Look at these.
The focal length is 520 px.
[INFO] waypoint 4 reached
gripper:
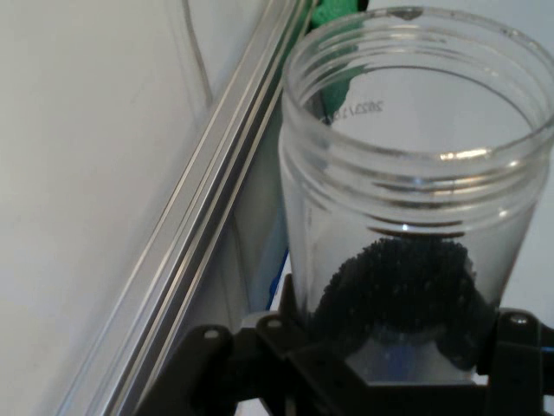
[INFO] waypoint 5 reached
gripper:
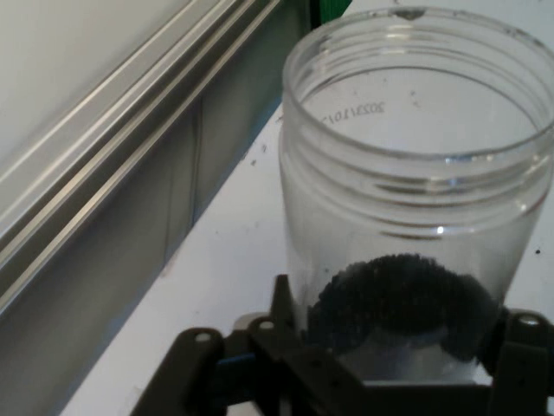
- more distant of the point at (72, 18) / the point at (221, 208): point at (72, 18)
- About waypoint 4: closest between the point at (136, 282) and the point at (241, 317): point at (136, 282)
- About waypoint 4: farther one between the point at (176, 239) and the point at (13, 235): point at (176, 239)
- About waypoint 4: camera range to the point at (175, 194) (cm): 60.2
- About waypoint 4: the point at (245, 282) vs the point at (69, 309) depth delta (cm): 29.5
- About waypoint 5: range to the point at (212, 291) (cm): 30.4
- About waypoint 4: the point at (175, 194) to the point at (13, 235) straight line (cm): 18.4
